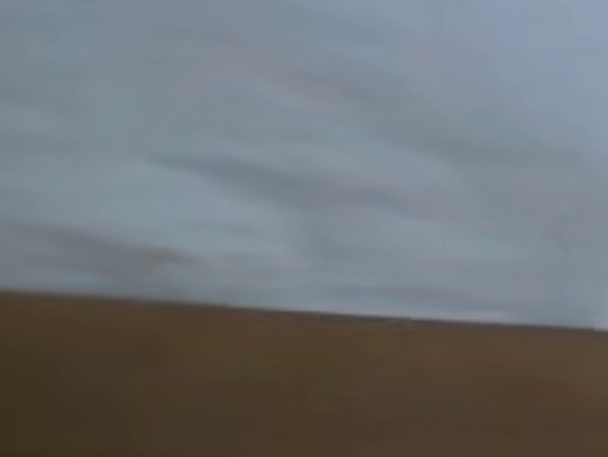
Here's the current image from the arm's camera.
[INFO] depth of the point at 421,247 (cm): 67.7
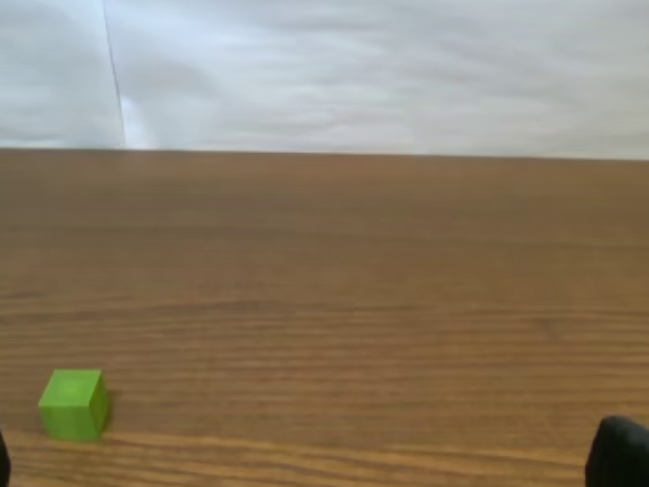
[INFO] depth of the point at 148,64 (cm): 59.6
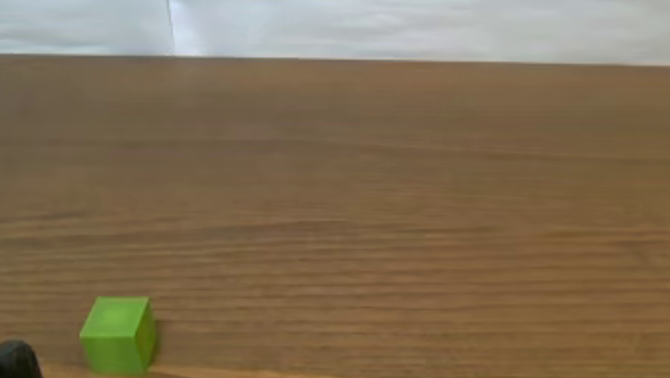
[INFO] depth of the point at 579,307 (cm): 34.9
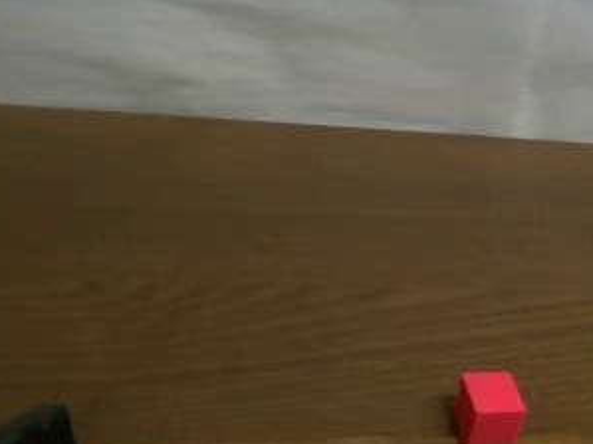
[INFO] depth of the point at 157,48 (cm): 60.7
